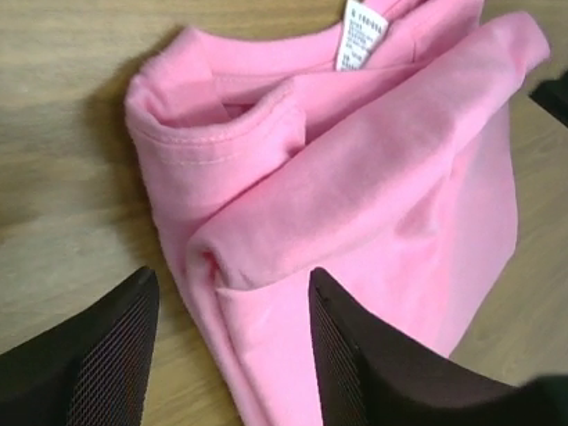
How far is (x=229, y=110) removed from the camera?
20.2 centimetres

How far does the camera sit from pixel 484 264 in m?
0.338

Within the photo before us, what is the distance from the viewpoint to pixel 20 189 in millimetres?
157

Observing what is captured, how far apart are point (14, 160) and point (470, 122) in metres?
0.175

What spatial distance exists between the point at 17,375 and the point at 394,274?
21.0 cm

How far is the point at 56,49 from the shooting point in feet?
0.512

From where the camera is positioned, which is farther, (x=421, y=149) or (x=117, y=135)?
(x=421, y=149)

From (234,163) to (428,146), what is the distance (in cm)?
8.3

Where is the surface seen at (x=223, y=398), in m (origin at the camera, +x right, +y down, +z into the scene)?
(-0.027, 0.084, 0.243)

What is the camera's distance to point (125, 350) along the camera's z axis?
0.349 ft

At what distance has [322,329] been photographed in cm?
11.7

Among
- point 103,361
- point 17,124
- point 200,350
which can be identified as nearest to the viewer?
point 103,361

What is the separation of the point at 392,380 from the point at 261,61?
16.4cm

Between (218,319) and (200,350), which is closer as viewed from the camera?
(218,319)

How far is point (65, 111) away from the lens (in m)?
0.162

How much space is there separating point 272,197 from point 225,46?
0.060 m

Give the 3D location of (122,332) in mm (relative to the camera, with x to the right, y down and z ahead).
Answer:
(-32, 23, 105)

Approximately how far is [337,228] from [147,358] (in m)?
0.084

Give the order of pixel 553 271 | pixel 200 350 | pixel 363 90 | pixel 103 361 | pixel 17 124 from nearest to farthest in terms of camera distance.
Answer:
pixel 103 361, pixel 17 124, pixel 200 350, pixel 363 90, pixel 553 271

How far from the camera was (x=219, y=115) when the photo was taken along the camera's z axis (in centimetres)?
19.2

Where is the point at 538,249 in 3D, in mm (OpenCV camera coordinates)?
(241, 34, 527)

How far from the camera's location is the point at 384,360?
0.084m

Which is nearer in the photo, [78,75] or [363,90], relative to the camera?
[78,75]
